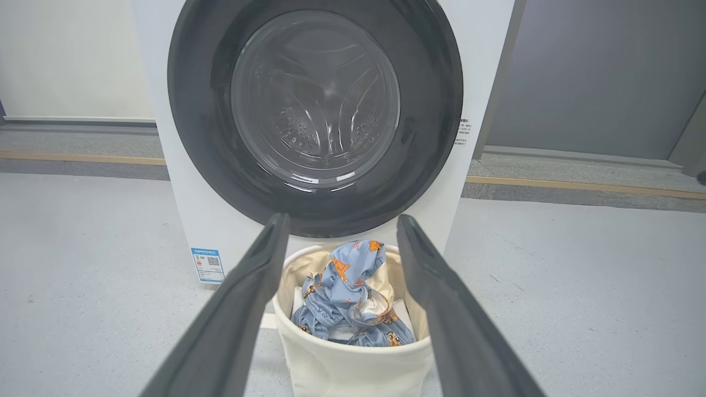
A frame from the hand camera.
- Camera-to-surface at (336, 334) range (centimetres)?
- About 49.7 cm.
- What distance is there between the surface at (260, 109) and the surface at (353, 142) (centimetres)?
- About 18.7 cm.
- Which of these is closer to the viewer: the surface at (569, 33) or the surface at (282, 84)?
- The surface at (282, 84).
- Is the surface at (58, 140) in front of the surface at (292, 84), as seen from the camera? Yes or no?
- No.
